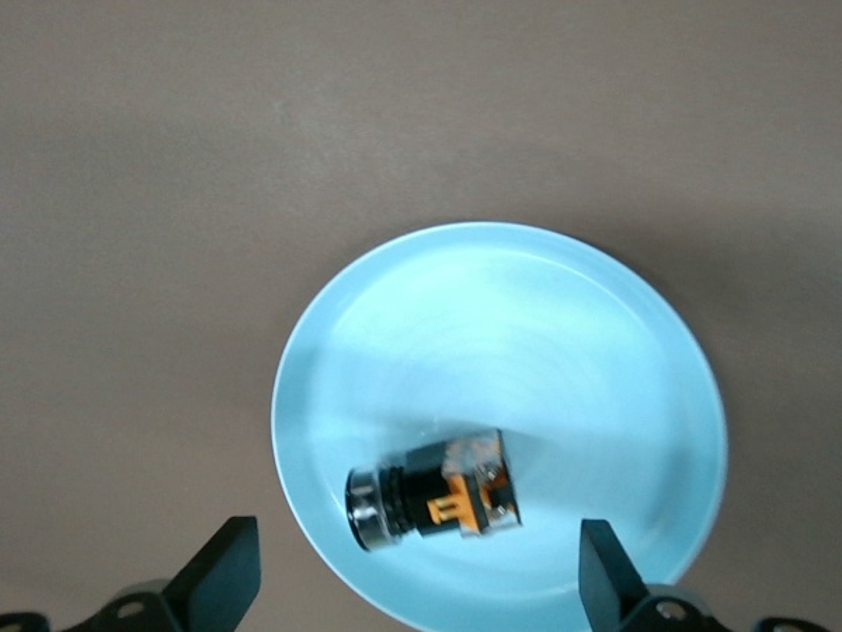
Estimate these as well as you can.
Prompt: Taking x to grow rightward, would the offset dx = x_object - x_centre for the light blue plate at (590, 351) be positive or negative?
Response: Positive

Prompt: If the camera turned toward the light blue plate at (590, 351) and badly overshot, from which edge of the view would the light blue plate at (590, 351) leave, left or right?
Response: Left

